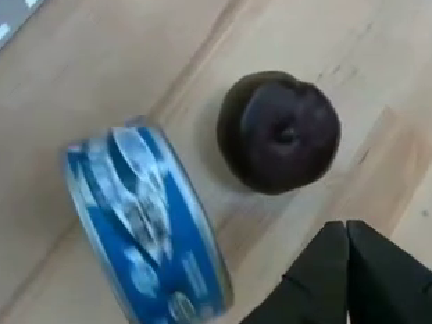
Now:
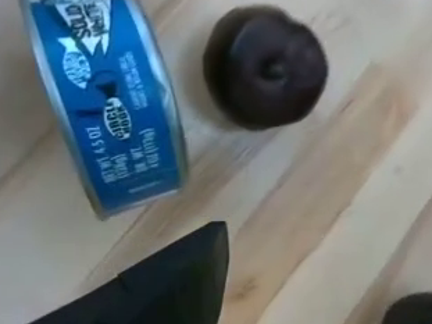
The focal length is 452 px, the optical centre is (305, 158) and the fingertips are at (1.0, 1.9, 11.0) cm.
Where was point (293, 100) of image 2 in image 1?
[308, 160]
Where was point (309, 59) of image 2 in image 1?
[319, 118]
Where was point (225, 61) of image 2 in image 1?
[237, 134]
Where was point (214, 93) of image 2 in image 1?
[231, 163]
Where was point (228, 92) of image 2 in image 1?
[244, 163]
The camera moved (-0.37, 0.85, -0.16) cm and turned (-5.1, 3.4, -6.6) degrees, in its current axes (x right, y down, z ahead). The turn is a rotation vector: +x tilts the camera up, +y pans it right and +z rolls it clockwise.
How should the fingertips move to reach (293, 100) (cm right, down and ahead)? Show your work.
Match in image 1: (308, 160)
Lens distortion: small
Corrected for the turn = (308, 160) rotated by (5.1, -3.4, 6.6) degrees = (283, 119)
Shift in y = 119 - 100 = 19 px
Pixels from centre = 119 - 158 = -39 px
Depth = (focal length * move down - pixels from centre * move ahead) / shift = (452 * 0.85 - (-39) * (-0.16)) / 19 = (384.2 - 6.24) / 19 = 377.96 / 19 = 19.9 cm
Right of the camera = (x - centre x) * depth / focal length = (293 - 305) * 19.9 / 452 = -0.5 cm
Down from the camera = (y - centre y) * depth / focal length = (100 - 158) * 19.9 / 452 = -2.6 cm
Offset = (right, down, depth) - fingertips = (-0.5, -2.6, 19.9) - (1.0, 1.9, 11.0) = (-1.5, -4.5, 8.9) cm
Is that point where the fingertips would close? no
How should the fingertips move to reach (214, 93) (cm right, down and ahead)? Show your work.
Match in image 1: (231, 163)
Lens distortion: small
Corrected for the turn = (231, 163) rotated by (5.1, -3.4, 6.6) degrees = (205, 112)
Shift in y = 112 - 93 = 19 px
Pixels from centre = 112 - 158 = -46 px
Depth = (focal length * move down - pixels from centre * move ahead) / shift = (452 * 0.85 - (-46) * (-0.16)) / 19 = (384.2 - 7.36) / 19 = 376.84 / 19 = 19.8 cm
Right of the camera = (x - centre x) * depth / focal length = (214 - 305) * 19.8 / 452 = -4.0 cm
Down from the camera = (y - centre y) * depth / focal length = (93 - 158) * 19.8 / 452 = -2.8 cm
Offset = (right, down, depth) - fingertips = (-4.0, -2.8, 19.8) - (1.0, 1.9, 11.0) = (-5.0, -4.7, 8.8) cm
Is that point where the fingertips would close? no
